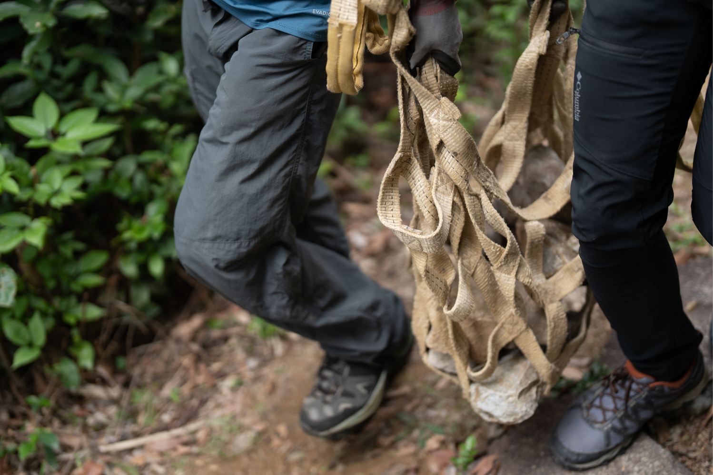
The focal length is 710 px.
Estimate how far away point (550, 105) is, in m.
1.104
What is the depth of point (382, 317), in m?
1.322
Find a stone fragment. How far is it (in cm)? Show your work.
Position in the image: (508, 391)
Opposite edges: (480, 416), (533, 367)
Size in pixels = √((533 − 480)² + (416 − 367)²) = 72 px
True size ≈ 10.7 cm
Distance from the camera = focal length × true size ÷ size in pixels = 710 × 10.7 ÷ 72 = 105.5 cm
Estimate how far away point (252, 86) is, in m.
0.975
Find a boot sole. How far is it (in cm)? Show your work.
Position in the image: (356, 416)
Opposite edges: (324, 438), (388, 373)
Size in pixels = √((388 − 324)² + (438 − 373)²) = 91 px
True size ≈ 16.7 cm
Distance from the camera = focal length × true size ÷ size in pixels = 710 × 16.7 ÷ 91 = 130.3 cm
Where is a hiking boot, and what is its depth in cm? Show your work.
Position in the image: (618, 413)
Opposite edges: (552, 453), (704, 363)
Size in pixels = √((704 − 552)² + (453 − 363)²) = 177 px
True size ≈ 26.2 cm
Distance from the camera = focal length × true size ÷ size in pixels = 710 × 26.2 ÷ 177 = 105.1 cm
